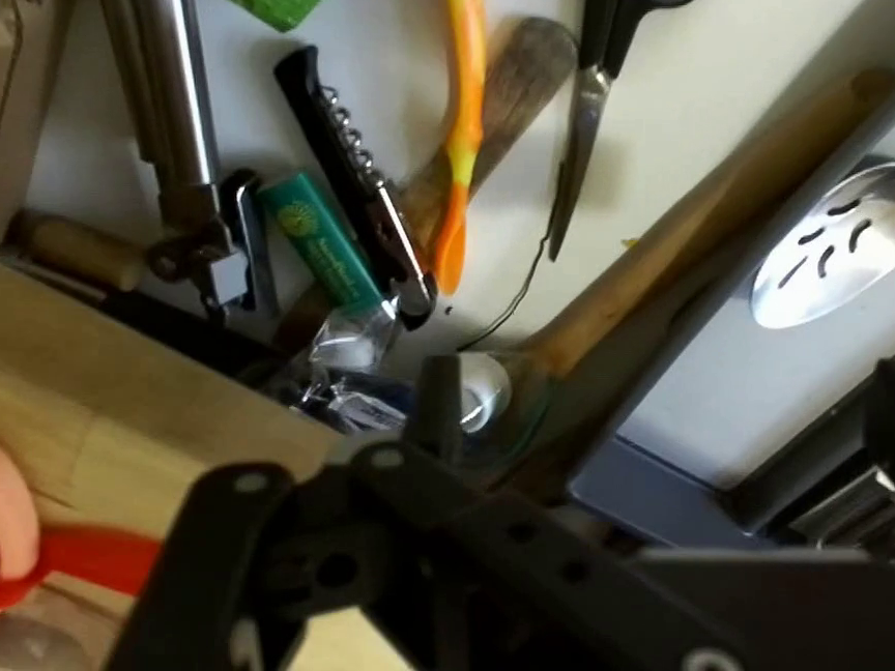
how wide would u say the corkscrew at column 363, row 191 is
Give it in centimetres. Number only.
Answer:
2.1
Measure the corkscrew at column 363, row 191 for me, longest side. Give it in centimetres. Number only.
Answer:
12.5
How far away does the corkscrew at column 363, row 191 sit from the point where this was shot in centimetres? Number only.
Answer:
31.4
